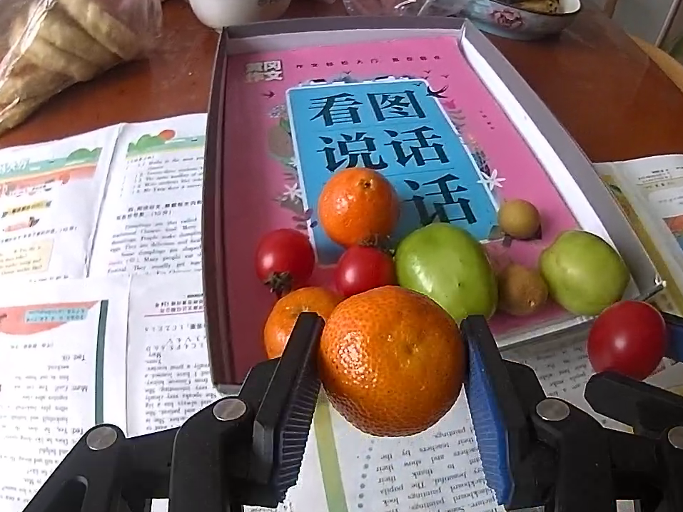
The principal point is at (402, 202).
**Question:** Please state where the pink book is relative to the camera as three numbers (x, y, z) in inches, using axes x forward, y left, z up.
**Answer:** (12.2, 0.5, 2.5)

